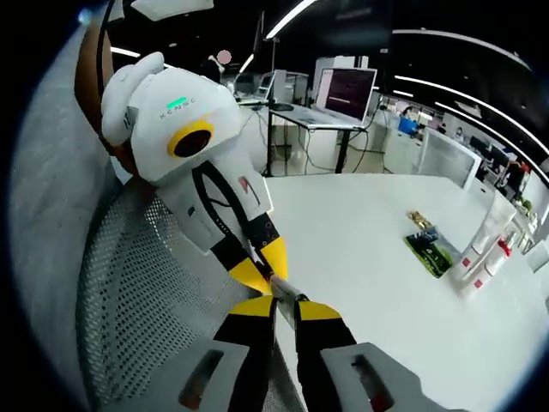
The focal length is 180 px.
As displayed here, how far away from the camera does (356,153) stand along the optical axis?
3.069 m

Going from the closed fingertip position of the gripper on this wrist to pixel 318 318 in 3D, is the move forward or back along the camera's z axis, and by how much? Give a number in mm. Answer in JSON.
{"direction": "back", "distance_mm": 47}

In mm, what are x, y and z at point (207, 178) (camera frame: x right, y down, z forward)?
(-62, -29, 131)

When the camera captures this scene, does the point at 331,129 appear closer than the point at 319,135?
Yes

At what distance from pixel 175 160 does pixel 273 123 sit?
146.3cm

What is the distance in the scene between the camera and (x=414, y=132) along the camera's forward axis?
6.565ft

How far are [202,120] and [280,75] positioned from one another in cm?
574.9

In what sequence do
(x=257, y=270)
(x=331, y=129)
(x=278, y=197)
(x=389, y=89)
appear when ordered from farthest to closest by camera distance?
(x=389, y=89)
(x=331, y=129)
(x=278, y=197)
(x=257, y=270)

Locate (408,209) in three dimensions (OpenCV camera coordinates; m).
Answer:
(0.326, -0.015, 0.403)

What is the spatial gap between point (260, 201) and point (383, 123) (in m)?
3.294

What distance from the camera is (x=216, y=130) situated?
8.6 centimetres

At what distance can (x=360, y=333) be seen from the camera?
0.170 m

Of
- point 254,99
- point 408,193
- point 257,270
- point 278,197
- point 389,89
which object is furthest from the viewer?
point 389,89

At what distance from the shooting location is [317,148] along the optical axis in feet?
5.921

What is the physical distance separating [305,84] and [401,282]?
5.600 meters

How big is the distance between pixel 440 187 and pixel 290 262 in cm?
78.8

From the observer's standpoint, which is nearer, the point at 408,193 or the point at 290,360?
the point at 290,360

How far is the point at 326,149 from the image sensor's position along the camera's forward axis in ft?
6.015

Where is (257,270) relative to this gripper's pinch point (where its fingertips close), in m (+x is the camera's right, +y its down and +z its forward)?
(-0.033, -0.012, 0.008)

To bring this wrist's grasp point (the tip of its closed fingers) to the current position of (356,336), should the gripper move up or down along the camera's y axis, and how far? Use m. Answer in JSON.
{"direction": "down", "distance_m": 0.088}

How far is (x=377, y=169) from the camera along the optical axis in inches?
99.89

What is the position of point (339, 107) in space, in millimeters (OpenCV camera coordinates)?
(224, -449, 644)

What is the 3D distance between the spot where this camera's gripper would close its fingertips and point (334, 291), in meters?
0.117

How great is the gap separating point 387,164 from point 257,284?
3035mm

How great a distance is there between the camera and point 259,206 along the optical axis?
0.456 feet

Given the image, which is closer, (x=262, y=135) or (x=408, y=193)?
(x=408, y=193)

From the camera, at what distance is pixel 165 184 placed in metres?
0.110
